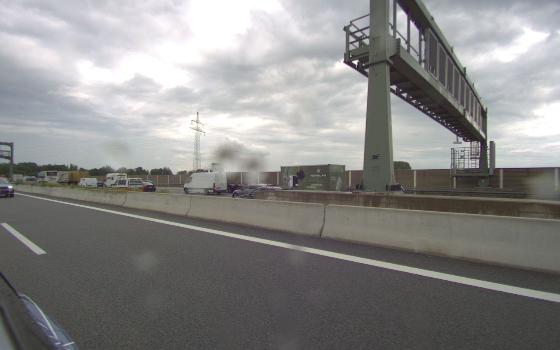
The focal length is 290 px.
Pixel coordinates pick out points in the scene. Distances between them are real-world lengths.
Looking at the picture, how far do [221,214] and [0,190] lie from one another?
88.3 ft

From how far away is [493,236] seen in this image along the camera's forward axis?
5.01 metres

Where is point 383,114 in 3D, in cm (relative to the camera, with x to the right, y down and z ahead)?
(312, -167, 842)

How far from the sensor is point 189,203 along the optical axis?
442 inches

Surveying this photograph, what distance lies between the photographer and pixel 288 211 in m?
8.00

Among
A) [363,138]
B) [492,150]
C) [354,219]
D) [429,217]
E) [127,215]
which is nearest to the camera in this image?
[429,217]

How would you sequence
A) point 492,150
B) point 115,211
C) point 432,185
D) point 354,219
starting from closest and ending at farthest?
point 354,219 → point 115,211 → point 492,150 → point 432,185

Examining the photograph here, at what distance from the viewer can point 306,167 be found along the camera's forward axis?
66.5ft

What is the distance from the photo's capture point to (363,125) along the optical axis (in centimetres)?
862

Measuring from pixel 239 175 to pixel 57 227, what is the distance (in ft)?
137

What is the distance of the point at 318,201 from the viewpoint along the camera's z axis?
913 cm

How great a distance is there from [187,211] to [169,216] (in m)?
0.94

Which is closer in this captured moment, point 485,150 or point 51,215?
point 51,215

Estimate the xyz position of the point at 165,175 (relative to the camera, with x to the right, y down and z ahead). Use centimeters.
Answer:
(-3021, 48, 7973)

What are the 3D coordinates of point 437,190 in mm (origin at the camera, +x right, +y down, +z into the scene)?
(17860, 1709, 32165)

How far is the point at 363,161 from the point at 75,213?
39.3 ft

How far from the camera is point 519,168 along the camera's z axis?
2762cm

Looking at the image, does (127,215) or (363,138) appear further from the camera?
(127,215)

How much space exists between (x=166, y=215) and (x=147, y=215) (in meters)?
0.76

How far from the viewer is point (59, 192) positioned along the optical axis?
933 inches

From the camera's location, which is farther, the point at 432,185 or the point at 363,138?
the point at 432,185

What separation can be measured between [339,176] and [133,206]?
12142 mm

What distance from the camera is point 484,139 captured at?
27038 mm
